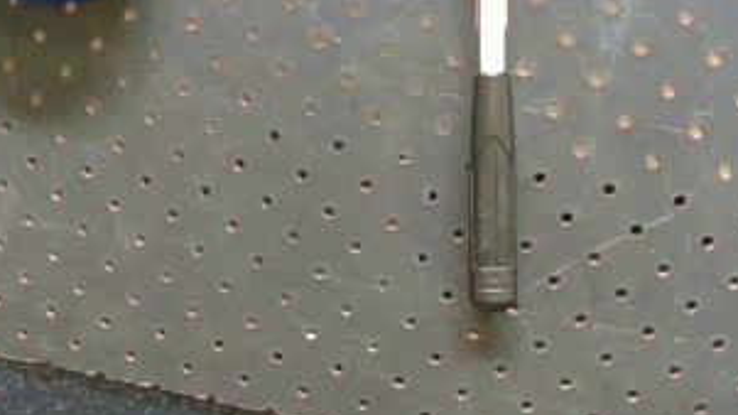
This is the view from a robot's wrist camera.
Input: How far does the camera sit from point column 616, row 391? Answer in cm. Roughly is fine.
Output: 32 cm
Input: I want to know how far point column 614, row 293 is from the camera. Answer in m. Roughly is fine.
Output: 0.31 m
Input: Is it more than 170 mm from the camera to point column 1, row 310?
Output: Yes
